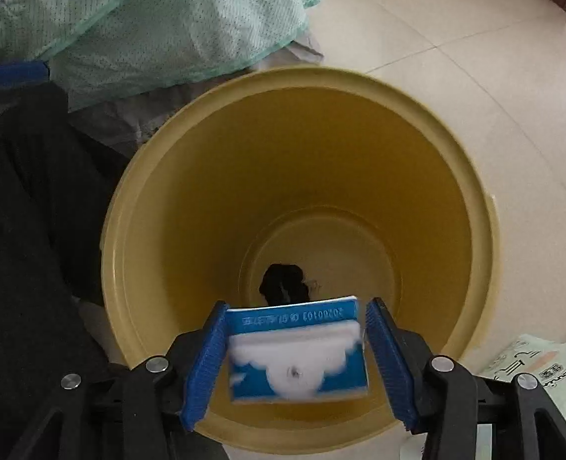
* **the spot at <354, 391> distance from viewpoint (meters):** 0.10
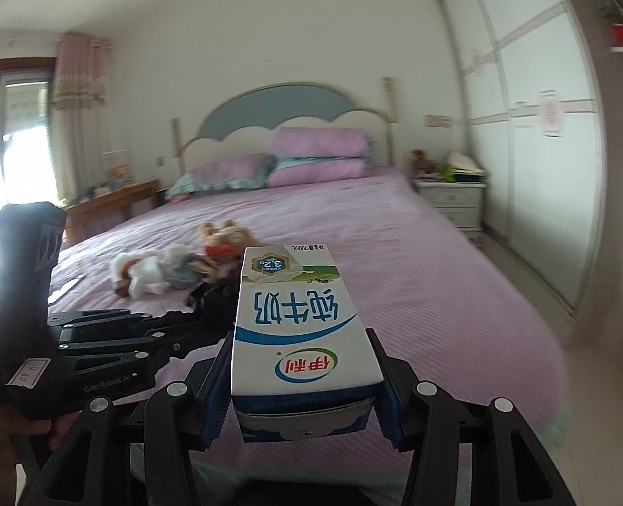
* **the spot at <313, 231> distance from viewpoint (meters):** 0.58
